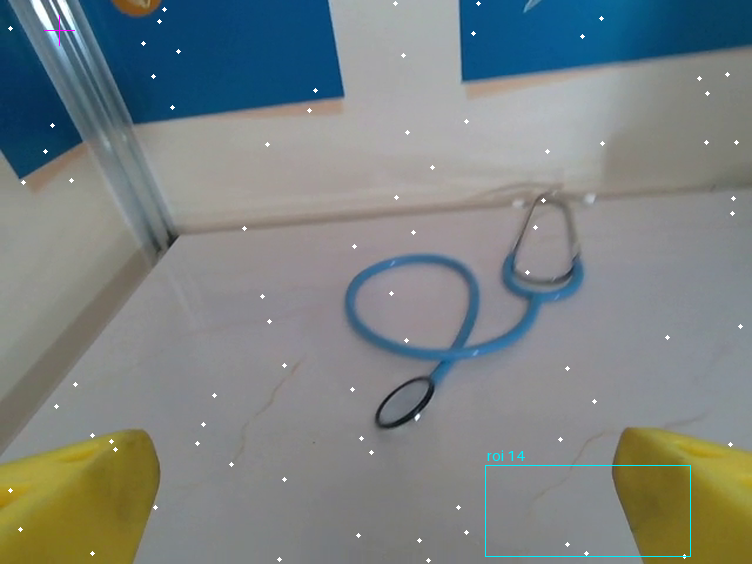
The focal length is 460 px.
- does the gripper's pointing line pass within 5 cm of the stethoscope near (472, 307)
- no
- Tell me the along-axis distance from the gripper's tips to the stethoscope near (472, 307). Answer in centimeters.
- about 26.3 cm
